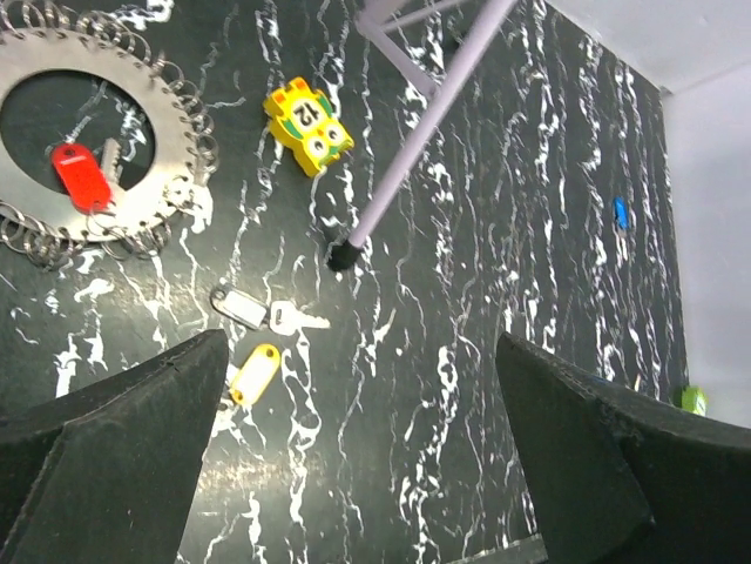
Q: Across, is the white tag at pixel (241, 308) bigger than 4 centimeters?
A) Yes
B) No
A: B) No
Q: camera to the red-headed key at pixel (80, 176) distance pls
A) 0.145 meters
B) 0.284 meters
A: B) 0.284 meters
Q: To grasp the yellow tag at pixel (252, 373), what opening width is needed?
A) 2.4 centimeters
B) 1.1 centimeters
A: A) 2.4 centimeters
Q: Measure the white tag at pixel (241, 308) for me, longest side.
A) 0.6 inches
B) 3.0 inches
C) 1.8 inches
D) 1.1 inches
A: C) 1.8 inches
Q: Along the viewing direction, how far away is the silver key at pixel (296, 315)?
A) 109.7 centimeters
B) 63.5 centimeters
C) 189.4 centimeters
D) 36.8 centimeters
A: D) 36.8 centimeters
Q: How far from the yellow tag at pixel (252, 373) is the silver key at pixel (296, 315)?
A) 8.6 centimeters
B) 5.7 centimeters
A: B) 5.7 centimeters
